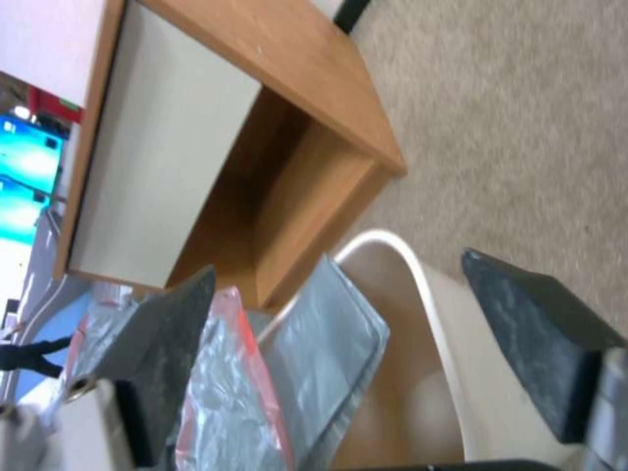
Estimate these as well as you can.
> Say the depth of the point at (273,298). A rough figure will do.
approximately 73 cm
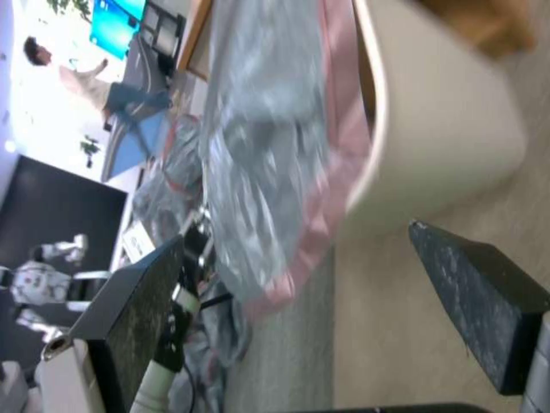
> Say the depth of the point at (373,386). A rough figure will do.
approximately 51 cm
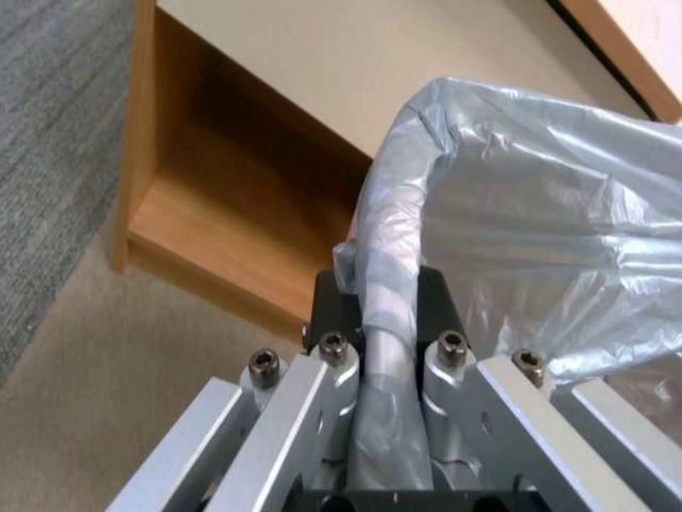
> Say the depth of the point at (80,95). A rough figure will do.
approximately 51 cm
